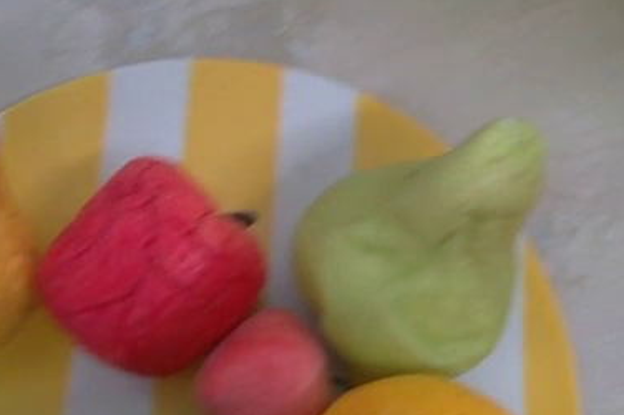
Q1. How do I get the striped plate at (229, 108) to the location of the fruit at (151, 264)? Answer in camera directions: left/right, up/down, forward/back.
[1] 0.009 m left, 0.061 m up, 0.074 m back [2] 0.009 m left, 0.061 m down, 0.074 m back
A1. [2]

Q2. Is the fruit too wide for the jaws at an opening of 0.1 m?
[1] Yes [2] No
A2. [2]

